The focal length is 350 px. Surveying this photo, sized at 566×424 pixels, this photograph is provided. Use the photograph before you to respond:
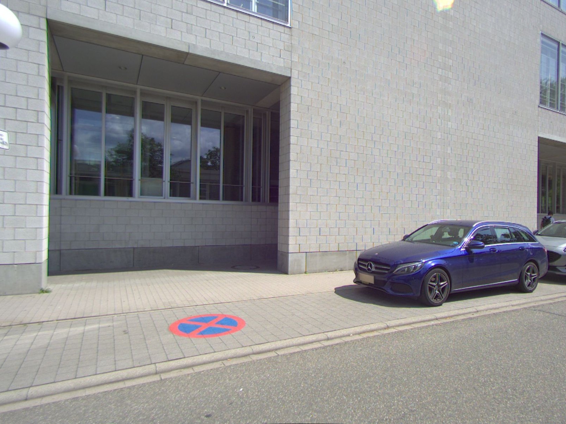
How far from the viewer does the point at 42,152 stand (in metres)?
6.89

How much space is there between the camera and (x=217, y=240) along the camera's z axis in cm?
1058

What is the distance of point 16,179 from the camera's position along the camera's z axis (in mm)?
6339

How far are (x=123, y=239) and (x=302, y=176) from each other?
16.3 ft

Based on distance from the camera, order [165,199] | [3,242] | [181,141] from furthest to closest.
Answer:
[181,141] > [165,199] > [3,242]

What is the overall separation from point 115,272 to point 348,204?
586 cm

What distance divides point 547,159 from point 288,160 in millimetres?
18564

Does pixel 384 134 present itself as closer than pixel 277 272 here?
No

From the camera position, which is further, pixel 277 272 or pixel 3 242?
pixel 277 272

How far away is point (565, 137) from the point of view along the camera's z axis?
48.1 feet

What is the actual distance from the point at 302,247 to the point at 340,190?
185cm

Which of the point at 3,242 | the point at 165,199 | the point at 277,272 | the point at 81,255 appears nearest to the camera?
the point at 3,242

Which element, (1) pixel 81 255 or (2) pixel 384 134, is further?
(2) pixel 384 134

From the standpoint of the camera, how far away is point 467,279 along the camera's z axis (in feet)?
20.2

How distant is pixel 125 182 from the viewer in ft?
32.5

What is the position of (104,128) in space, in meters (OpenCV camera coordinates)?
(-4.99, -2.25, 10.16)

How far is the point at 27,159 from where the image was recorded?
642cm

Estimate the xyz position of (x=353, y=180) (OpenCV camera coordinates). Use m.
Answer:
(1.97, -0.83, 9.52)

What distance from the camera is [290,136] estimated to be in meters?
8.64

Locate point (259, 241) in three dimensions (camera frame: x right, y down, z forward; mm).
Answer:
(-747, 912, 11132)

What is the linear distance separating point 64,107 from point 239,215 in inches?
205

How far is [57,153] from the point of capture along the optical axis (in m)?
9.65

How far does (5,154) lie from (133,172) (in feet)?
11.2
